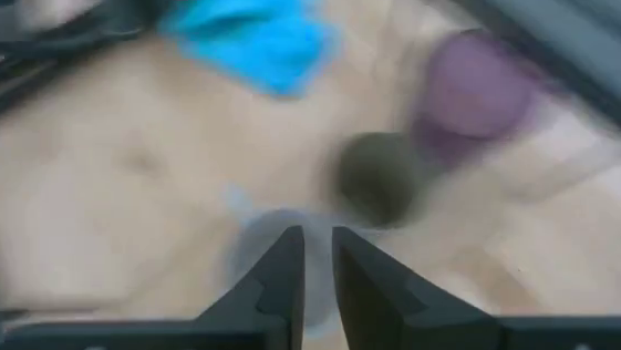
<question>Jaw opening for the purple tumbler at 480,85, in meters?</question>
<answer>The breadth of the purple tumbler at 480,85 is about 0.069 meters.</answer>
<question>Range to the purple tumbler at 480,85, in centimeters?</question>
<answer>Seen from the camera, the purple tumbler at 480,85 lies at a depth of 24.8 centimeters.</answer>
